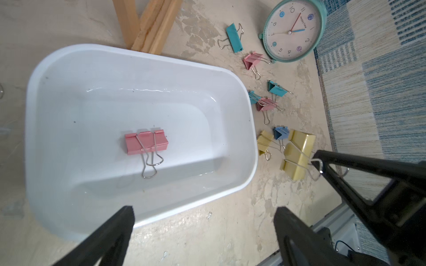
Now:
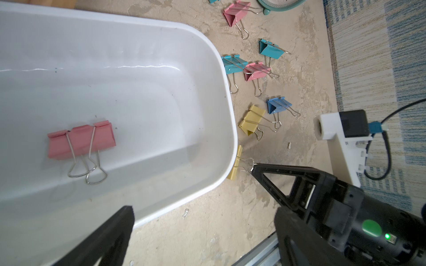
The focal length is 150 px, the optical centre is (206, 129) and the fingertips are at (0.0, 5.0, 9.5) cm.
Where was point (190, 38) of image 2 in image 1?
[227, 78]
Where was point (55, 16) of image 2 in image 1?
[146, 58]
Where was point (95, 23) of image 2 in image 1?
[173, 65]
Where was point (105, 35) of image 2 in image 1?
[172, 72]
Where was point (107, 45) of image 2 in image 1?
[171, 78]
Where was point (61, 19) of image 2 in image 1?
[149, 60]
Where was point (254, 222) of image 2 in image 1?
[263, 235]
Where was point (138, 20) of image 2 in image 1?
[199, 64]
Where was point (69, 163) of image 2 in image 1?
[133, 159]
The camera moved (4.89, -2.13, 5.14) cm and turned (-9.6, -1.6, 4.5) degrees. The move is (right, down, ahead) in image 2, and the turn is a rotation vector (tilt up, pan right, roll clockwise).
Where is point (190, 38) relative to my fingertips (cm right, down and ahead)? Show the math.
In image 1: (227, 78)
Lens distortion: small
Corrected for the turn = (227, 78) rotated by (9.6, 1.6, -4.5) degrees = (228, 46)
Parallax in x = 228 - 190 = 38 px
Pixels from centre = 228 - 206 = 22 px
Depth = (focal length · move right - pixels from centre · move ahead) / parallax = (150 · 4.89 - 22 · 5.14) / 38 = (733.5 - 113.08) / 38 = 620.42 / 38 = 16.3 cm
Right of the camera ≈ -1.7 cm
Down from the camera ≈ -9.3 cm
From the fingertips = (right, down, depth) - fingertips = (-1.7, -9.3, 16.3) - (0.0, 5.0, 9.5) = (-1.7, -14.3, 6.8) cm
If I closed now, would that point be between the fingertips? no
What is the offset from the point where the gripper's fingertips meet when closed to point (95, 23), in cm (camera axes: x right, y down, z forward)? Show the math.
In image 1: (173, 65)
Lens distortion: small
Corrected for the turn = (173, 65) rotated by (9.6, 1.6, -4.5) degrees = (168, 36)
Parallax in x = 168 - 95 = 73 px
Pixels from centre = 168 - 206 = -38 px
Depth = (focal length · move right - pixels from centre · move ahead) / parallax = (150 · 4.89 - (-38) · 5.14) / 73 = (733.5 - (-195.32)) / 73 = 928.82 / 73 = 12.7 cm
Right of the camera ≈ -9.4 cm
Down from the camera ≈ -8.4 cm
From the fingertips = (right, down, depth) - fingertips = (-9.4, -8.4, 12.7) - (0.0, 5.0, 9.5) = (-9.4, -13.4, 3.2) cm
If I closed now, would that point be between the fingertips? no
